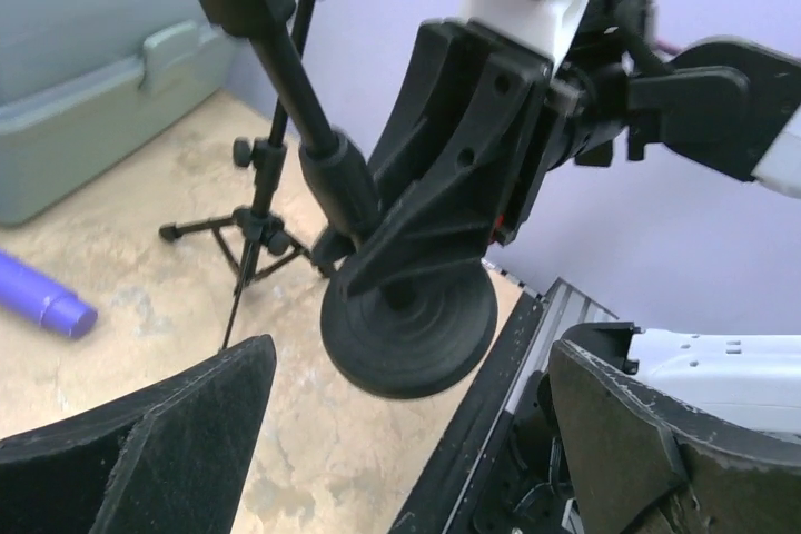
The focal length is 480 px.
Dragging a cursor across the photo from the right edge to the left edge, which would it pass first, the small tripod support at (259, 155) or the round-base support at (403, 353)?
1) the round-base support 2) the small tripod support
1
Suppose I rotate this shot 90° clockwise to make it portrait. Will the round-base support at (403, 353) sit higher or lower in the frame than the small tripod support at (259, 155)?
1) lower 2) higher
1
